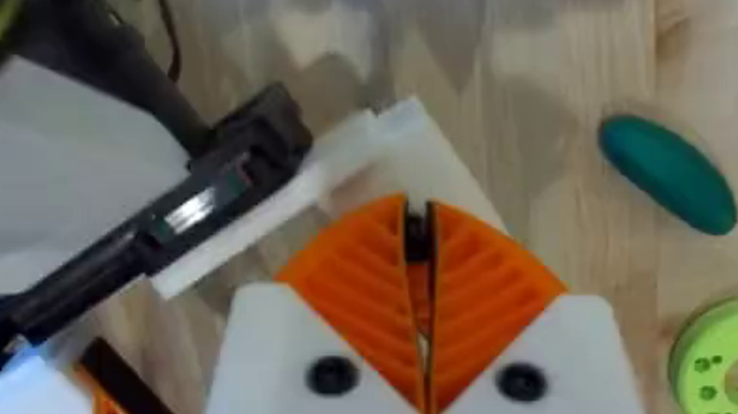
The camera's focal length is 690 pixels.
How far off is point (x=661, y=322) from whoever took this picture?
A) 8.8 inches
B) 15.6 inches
B
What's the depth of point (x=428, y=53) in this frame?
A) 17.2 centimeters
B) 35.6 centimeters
B
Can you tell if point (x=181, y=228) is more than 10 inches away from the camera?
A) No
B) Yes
A
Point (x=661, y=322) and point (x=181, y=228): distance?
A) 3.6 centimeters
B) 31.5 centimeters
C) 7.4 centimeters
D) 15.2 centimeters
B
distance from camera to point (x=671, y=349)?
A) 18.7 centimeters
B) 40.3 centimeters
B
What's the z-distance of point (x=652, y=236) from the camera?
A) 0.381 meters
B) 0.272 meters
A
